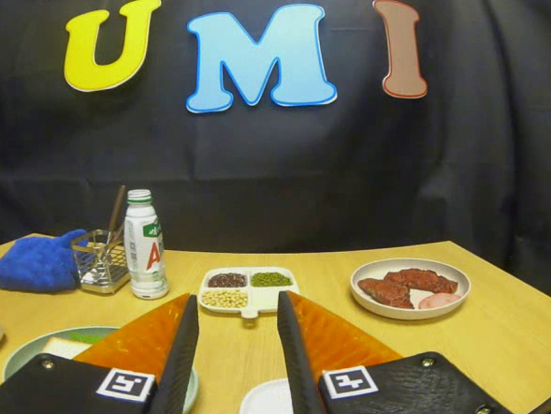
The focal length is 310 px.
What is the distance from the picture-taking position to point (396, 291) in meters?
0.449

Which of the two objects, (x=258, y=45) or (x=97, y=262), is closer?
(x=97, y=262)

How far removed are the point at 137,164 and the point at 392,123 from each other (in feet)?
2.021

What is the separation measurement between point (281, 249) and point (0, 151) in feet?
2.984

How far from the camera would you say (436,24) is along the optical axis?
588 mm

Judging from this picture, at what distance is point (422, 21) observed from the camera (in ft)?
1.928

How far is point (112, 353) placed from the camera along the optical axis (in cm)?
8.4

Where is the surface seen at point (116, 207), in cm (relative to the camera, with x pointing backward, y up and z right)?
(-51.4, -0.7, -29.2)

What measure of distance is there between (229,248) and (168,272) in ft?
0.579

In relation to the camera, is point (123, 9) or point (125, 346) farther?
point (123, 9)

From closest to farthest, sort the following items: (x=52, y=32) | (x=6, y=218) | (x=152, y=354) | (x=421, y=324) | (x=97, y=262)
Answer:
(x=152, y=354) → (x=421, y=324) → (x=97, y=262) → (x=52, y=32) → (x=6, y=218)

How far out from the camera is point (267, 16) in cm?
60.0

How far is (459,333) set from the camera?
0.331 m

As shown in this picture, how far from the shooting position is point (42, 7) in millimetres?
570

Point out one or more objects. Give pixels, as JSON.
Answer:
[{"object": "green plate", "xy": [31, 351]}, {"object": "wire holder", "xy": [99, 258]}]

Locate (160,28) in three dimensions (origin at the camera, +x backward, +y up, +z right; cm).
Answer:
(-61.3, 51.7, -28.4)

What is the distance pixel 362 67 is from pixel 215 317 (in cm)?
65.3

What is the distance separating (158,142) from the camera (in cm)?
66.4
